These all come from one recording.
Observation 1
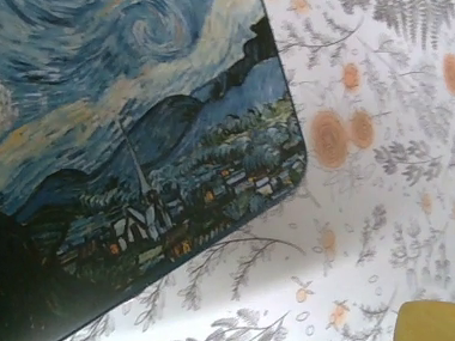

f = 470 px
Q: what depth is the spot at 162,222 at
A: 13.1 centimeters
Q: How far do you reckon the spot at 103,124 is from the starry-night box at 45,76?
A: 1.9 centimeters
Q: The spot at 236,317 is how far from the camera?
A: 24.8 centimeters
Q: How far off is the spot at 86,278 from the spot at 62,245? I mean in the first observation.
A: 1.1 centimeters
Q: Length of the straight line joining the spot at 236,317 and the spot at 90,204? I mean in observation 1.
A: 15.3 centimeters
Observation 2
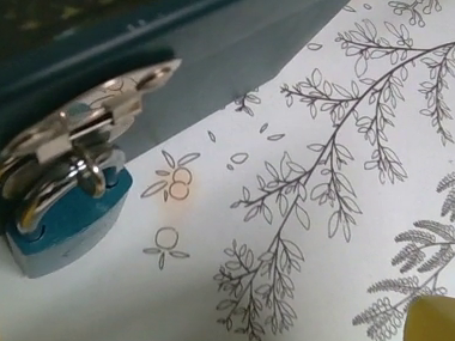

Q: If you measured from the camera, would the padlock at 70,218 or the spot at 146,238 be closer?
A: the padlock at 70,218
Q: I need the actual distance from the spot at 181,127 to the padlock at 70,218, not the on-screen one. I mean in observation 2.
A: 4.5 centimeters
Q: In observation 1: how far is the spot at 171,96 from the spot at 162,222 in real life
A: 3.7 centimeters
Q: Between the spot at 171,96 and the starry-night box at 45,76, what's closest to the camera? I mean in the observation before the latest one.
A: the starry-night box at 45,76
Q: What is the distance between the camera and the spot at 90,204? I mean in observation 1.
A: 11.7 centimeters
